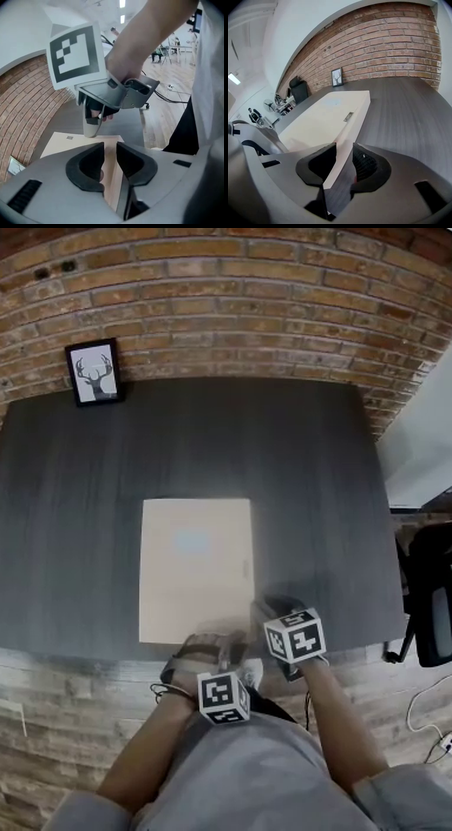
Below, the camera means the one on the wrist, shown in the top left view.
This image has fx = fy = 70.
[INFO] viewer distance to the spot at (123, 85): 0.085 m
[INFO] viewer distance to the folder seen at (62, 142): 0.174 m
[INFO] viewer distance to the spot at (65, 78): 0.067 m
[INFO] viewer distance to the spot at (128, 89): 0.111 m
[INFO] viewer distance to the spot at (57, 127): 0.371 m
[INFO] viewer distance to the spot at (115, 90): 0.086 m
